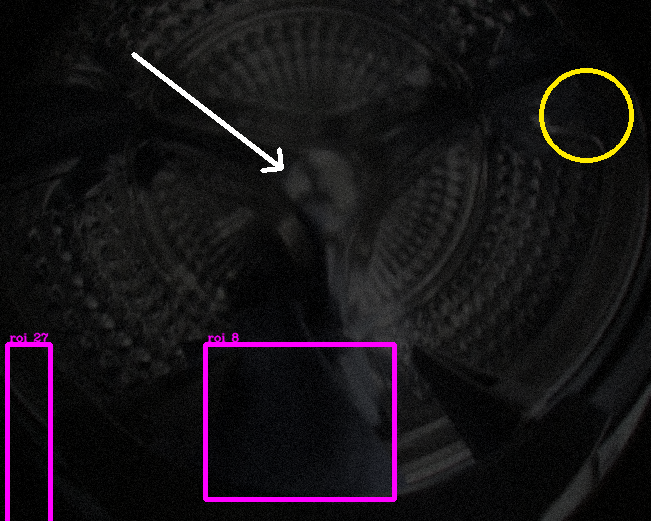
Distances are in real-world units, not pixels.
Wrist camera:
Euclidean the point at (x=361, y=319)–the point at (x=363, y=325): 16 millimeters.
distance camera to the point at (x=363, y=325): 280 millimeters.
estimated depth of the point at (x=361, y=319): 274 millimeters.
